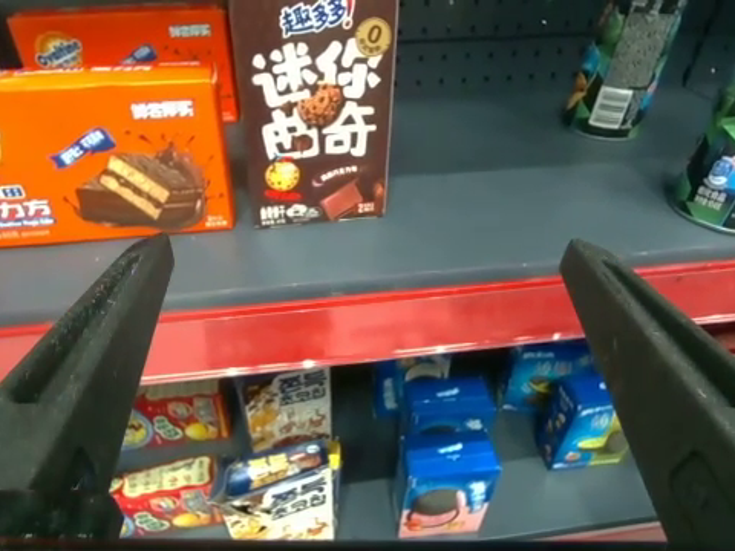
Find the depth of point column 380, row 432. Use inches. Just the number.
27
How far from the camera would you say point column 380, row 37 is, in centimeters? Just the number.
28
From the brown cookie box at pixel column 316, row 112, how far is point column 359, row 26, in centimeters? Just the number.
5
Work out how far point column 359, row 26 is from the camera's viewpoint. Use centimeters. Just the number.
27
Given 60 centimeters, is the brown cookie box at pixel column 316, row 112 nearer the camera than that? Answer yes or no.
Yes
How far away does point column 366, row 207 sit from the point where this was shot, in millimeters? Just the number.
349
